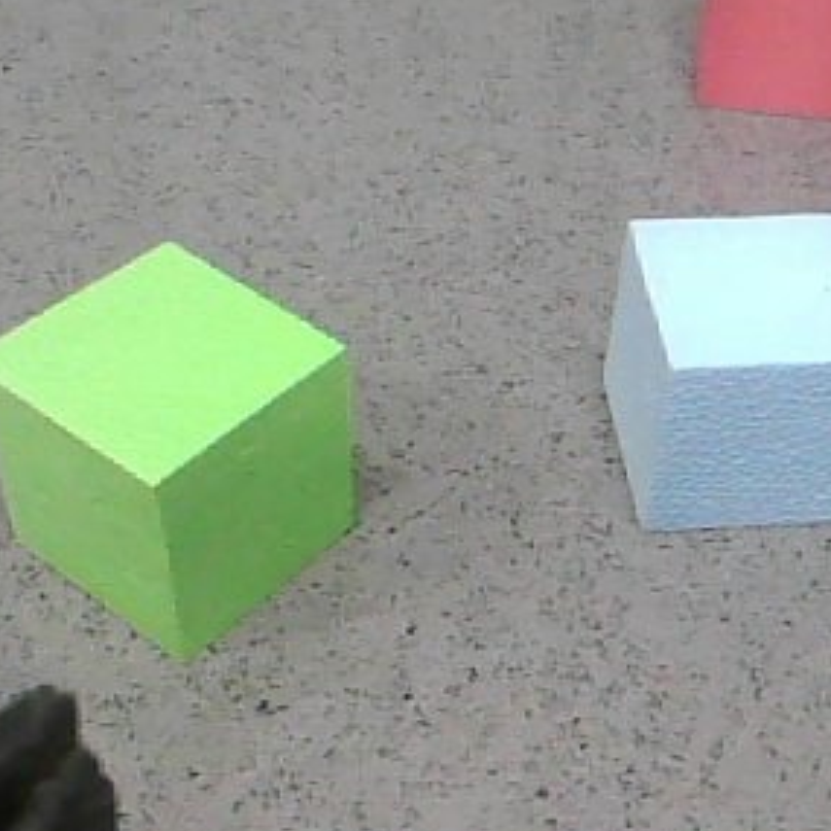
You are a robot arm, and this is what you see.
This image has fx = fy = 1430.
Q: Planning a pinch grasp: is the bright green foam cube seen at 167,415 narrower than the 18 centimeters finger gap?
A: yes
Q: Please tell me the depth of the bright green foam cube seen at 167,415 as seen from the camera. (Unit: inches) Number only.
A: 12.2
